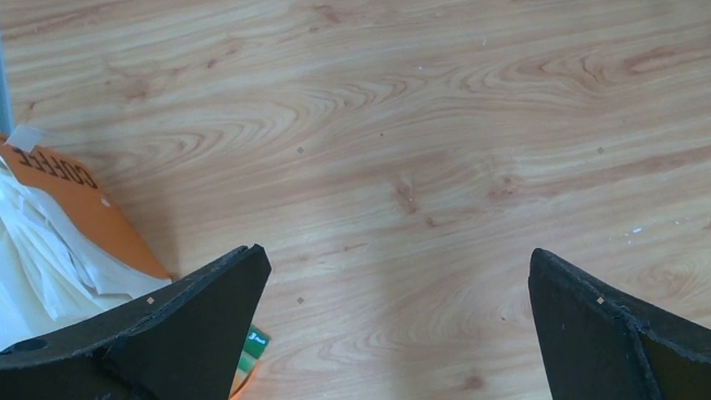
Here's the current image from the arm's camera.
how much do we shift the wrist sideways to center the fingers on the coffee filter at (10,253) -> 0.225 m left
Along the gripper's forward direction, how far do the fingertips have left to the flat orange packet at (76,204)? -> around 0.130 m
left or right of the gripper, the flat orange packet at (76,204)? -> left
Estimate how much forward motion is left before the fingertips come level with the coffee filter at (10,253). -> around 0.068 m
